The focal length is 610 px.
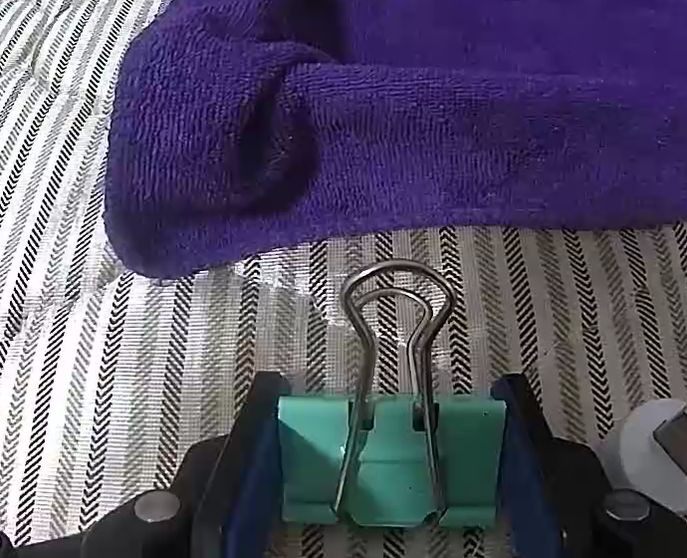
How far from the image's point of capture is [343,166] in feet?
0.453

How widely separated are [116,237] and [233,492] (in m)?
0.071

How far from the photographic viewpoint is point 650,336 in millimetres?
131

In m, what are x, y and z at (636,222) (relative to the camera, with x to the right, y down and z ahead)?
(0.075, -0.014, 0.144)

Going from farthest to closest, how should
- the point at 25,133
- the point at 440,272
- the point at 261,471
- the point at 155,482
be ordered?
1. the point at 25,133
2. the point at 440,272
3. the point at 155,482
4. the point at 261,471

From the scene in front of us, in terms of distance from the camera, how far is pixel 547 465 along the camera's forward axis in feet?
0.276

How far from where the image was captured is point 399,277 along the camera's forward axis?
0.143 metres

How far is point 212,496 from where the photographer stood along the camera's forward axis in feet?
0.260

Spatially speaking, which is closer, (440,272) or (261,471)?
(261,471)

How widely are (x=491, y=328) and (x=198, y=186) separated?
2.79 inches

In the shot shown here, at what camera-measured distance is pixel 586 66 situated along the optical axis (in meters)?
0.172

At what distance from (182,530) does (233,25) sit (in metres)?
0.103

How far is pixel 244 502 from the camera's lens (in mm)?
81

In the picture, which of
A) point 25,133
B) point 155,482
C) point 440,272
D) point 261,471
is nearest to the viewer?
point 261,471

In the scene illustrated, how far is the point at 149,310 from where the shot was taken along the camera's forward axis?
5.51 inches

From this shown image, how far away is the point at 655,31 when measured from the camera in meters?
0.183

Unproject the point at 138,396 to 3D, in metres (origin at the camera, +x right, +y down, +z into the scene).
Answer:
(-0.046, 0.026, 0.129)

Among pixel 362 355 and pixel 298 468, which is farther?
pixel 362 355

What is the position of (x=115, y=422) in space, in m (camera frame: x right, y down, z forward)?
(-0.050, 0.032, 0.126)

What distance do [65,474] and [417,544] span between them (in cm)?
7.6

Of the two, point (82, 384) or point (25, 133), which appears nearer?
point (82, 384)

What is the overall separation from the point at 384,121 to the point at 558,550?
0.305ft

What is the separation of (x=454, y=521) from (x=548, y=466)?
0.032 metres
